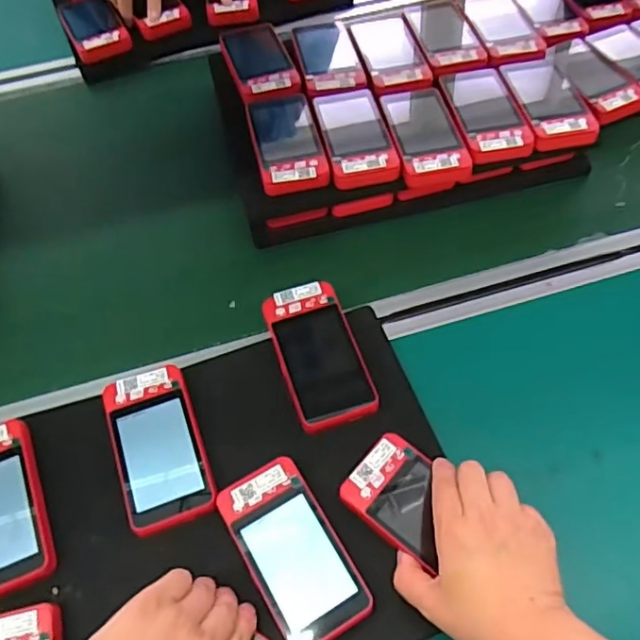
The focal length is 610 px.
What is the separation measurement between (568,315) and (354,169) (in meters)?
0.229

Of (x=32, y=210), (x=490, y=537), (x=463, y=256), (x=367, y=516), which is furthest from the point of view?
(x=32, y=210)

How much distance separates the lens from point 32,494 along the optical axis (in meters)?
0.440

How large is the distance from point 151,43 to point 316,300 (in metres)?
0.421

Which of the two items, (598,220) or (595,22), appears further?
(595,22)

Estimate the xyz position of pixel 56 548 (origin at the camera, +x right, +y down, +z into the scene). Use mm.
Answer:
(-188, 163, 433)

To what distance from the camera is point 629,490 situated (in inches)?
17.87

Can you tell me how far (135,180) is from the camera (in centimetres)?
71.3

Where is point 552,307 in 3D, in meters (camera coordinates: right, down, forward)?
(0.206, -0.011, 0.538)

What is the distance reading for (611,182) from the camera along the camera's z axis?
0.598 metres

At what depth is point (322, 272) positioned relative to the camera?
1.853ft

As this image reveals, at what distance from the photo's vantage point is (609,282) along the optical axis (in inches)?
21.34

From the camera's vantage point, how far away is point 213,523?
0.431 metres

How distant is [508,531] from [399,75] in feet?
1.458

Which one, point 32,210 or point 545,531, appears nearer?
point 545,531

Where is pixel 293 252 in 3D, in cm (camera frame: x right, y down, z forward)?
(-2.5, -6.4, 57.6)

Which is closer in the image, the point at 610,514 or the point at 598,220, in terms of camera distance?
the point at 610,514

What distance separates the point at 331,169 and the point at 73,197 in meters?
0.318

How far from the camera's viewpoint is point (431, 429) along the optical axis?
0.474m

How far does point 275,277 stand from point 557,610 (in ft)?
1.154

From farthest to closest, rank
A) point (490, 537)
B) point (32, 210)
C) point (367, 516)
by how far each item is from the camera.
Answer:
point (32, 210), point (367, 516), point (490, 537)

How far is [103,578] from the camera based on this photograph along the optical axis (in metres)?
0.422

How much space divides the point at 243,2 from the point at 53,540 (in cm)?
60.7
